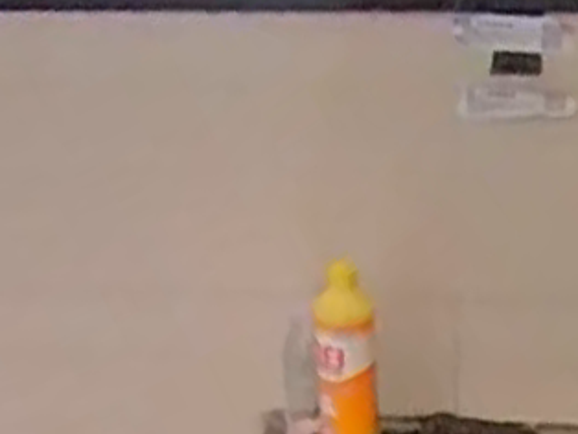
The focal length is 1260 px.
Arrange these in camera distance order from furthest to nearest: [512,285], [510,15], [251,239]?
[251,239]
[512,285]
[510,15]

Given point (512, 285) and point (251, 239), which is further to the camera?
point (251, 239)

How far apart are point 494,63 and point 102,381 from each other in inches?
25.35

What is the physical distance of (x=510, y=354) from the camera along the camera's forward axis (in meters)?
1.283

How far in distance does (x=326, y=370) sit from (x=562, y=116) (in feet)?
1.063

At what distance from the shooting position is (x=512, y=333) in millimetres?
1270

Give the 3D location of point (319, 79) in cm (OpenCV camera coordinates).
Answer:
(3.1, -13.9, 128.9)

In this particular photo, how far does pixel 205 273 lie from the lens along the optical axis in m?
1.470

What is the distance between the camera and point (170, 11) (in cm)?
124.4

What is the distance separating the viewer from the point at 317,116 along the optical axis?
131.6 cm

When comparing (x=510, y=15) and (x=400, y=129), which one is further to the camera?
(x=400, y=129)

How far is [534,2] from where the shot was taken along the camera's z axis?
1.122 meters

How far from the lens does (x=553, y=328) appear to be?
125.7 centimetres

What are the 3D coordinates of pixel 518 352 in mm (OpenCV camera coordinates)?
(236, 139, 1281)

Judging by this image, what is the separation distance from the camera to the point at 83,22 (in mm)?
1238

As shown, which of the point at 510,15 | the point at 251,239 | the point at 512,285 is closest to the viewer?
the point at 510,15

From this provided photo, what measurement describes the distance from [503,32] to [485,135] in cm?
12.4

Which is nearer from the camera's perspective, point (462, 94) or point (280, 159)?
point (462, 94)

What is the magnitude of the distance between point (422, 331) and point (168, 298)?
1.126ft

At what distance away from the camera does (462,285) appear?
1.275m

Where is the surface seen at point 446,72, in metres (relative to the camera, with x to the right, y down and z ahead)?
(0.149, -0.137, 1.196)

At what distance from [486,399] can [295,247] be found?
297 mm

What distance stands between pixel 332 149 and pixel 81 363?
1.323 feet
